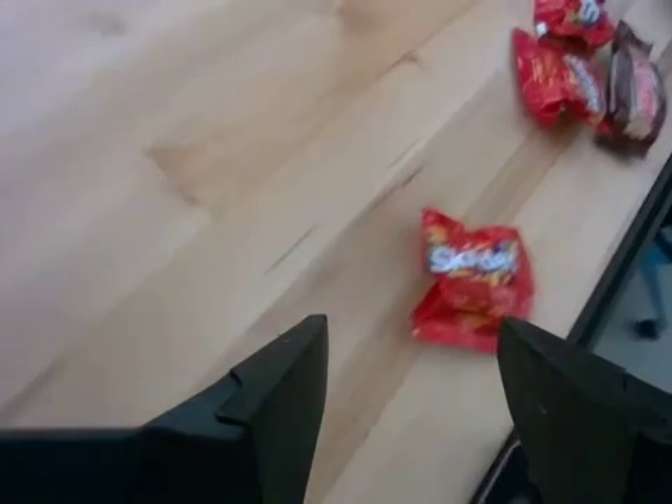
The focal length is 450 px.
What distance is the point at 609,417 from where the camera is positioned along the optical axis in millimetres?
61

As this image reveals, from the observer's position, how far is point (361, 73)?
0.256 meters

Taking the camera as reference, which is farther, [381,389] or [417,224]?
[417,224]

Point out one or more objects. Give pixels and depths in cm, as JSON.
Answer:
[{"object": "dark brown bar", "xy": [633, 86], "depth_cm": 29.2}]

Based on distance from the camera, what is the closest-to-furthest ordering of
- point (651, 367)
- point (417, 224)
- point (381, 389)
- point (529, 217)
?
point (381, 389)
point (417, 224)
point (529, 217)
point (651, 367)

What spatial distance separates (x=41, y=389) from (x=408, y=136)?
0.209 meters

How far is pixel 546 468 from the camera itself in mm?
79

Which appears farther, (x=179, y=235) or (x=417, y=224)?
(x=417, y=224)

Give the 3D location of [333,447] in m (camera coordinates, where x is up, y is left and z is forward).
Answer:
(-0.090, 0.001, 0.209)

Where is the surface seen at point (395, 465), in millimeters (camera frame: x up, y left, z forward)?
(-103, -29, 215)

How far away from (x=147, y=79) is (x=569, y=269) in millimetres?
256

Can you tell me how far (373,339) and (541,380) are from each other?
148 millimetres

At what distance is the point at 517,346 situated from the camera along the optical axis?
0.090 m

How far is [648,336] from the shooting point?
1405 mm

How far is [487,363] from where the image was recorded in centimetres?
24.1

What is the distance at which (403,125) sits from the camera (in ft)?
0.844

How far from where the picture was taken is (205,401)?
66 millimetres

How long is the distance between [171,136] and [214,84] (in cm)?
3.5
